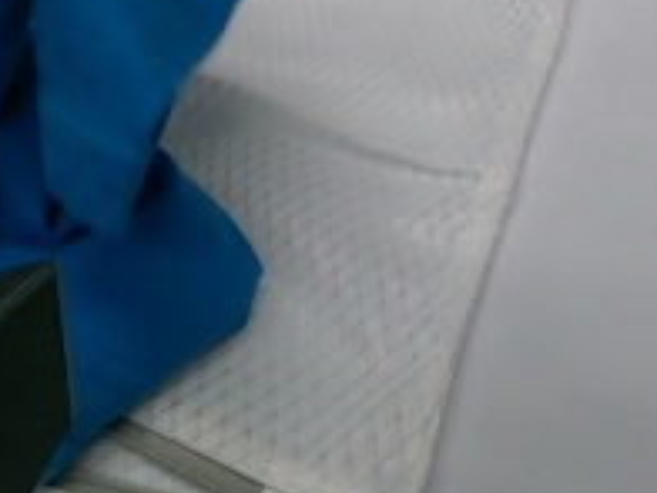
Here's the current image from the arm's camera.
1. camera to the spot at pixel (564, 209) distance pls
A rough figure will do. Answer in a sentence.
I'd say 225 mm.
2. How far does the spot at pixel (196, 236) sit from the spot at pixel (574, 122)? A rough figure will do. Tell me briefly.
139 mm
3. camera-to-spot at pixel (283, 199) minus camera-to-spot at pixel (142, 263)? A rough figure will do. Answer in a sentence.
My estimate is 40 mm.
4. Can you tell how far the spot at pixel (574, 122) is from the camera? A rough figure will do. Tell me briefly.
Estimated at 252 mm.
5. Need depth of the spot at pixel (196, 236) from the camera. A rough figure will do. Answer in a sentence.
The camera is 196 mm from the spot at pixel (196, 236).
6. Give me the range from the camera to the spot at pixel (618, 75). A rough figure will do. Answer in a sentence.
That's 270 mm.
